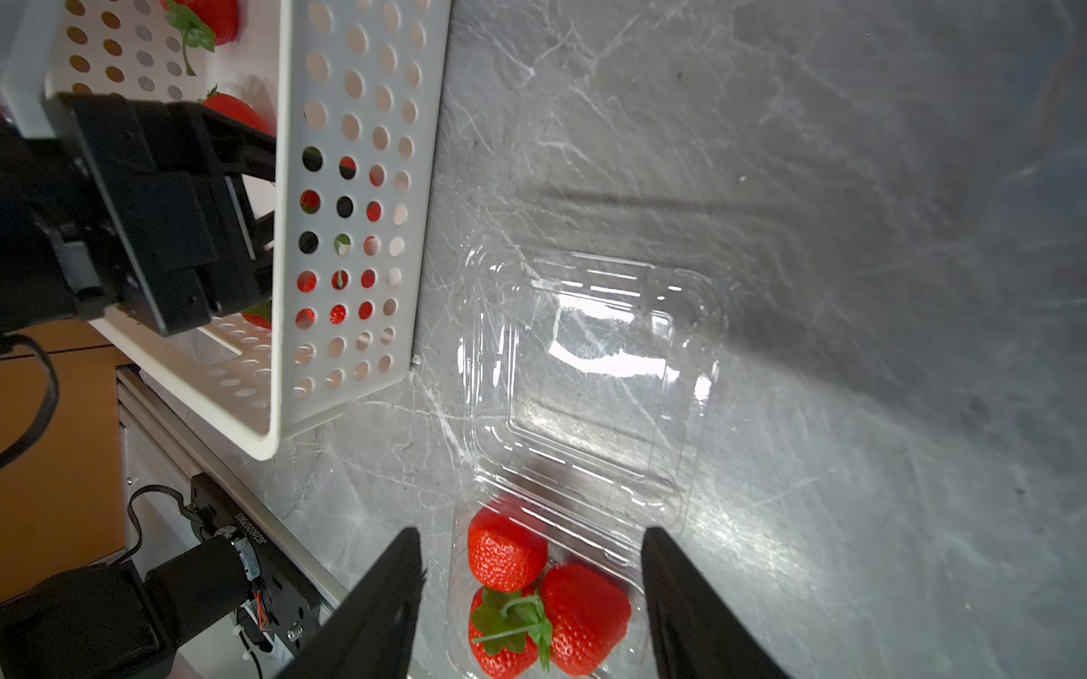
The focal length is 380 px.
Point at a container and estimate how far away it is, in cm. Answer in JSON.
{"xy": [590, 340], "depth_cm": 17.3}
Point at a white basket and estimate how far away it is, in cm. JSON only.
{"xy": [352, 72], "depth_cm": 15.0}
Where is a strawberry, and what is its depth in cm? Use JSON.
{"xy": [586, 606], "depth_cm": 16.4}
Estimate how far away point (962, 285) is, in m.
0.11
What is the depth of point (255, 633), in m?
0.36
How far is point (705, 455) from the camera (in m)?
0.16
